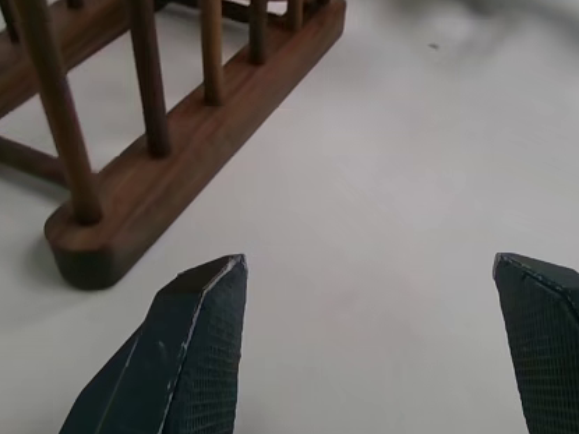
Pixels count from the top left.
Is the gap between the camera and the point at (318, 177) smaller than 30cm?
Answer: Yep.
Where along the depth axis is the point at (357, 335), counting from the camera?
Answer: 17.2cm.
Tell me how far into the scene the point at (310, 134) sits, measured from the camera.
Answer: 24.8cm.
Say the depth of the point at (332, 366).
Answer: 16.4cm.
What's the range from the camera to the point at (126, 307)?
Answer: 17.8cm.
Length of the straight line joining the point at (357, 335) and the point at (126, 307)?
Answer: 7.4cm.
